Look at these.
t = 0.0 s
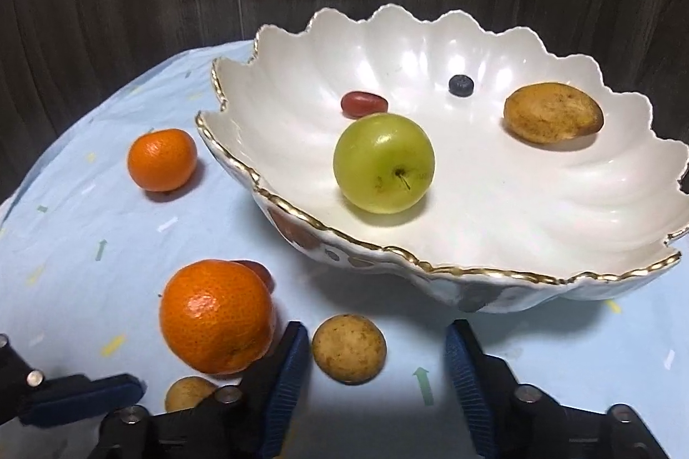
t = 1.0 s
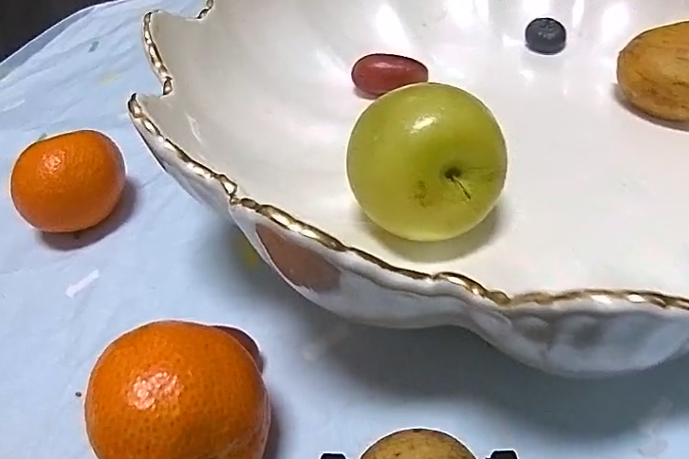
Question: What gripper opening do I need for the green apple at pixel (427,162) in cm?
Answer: 5

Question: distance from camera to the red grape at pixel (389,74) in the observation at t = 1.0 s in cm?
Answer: 23

